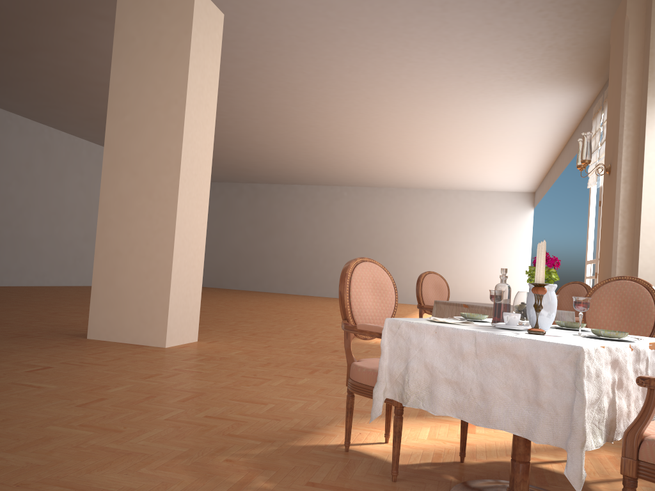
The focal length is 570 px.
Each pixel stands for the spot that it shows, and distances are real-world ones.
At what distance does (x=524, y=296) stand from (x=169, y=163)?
4254 mm

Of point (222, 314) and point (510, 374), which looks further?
point (222, 314)

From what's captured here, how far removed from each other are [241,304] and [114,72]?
7.59 meters

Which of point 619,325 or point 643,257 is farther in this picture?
point 643,257

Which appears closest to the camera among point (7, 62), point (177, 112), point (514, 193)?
point (177, 112)

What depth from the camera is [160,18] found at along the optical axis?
5.74m

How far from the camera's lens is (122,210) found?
572 centimetres

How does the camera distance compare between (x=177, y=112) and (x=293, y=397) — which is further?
(x=177, y=112)

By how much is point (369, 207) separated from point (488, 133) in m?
8.46

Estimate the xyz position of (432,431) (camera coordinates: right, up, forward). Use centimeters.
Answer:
(58, -100, 315)

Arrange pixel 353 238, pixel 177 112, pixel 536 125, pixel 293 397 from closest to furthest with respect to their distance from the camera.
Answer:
pixel 293 397 < pixel 177 112 < pixel 536 125 < pixel 353 238

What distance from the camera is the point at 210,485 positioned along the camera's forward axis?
2.15 meters

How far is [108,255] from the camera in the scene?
5.74 m

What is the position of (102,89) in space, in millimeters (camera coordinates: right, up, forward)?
(-4244, 3082, 10706)

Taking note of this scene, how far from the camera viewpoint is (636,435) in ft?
5.39

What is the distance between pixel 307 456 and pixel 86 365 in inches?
98.2

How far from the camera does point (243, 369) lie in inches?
183

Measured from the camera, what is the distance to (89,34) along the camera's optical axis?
320 inches

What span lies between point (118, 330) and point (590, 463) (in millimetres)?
4449

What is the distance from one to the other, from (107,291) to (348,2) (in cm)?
422

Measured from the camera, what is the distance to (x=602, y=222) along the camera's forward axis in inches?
207

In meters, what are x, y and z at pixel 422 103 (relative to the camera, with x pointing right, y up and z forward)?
(1.71, 2.67, 10.18)

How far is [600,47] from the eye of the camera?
7.32 m
